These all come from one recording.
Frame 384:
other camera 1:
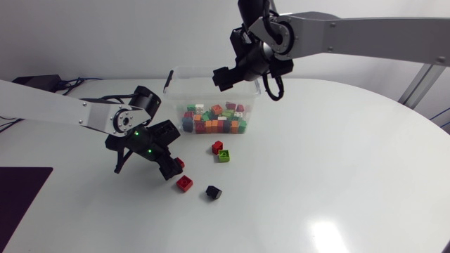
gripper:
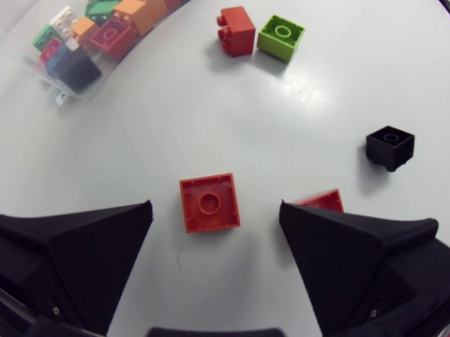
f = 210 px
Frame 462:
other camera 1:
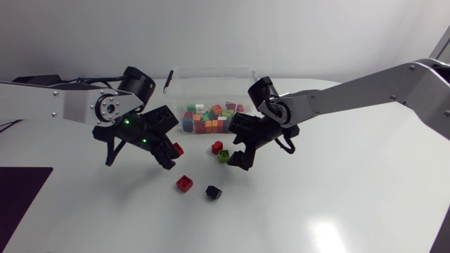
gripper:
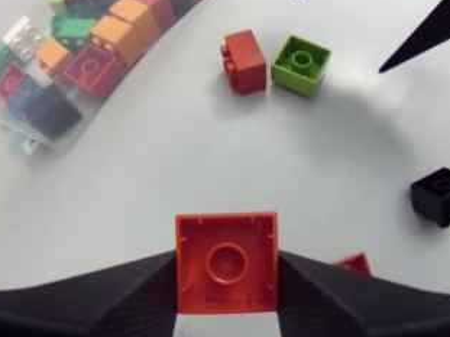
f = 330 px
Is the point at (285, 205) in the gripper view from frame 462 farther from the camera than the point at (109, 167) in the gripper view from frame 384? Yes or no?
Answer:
Yes
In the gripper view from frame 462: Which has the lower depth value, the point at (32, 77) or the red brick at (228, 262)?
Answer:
red brick at (228, 262)
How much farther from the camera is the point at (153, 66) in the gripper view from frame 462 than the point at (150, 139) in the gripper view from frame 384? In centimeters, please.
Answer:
9.2
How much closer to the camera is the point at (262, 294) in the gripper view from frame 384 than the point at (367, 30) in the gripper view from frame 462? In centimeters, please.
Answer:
10.1
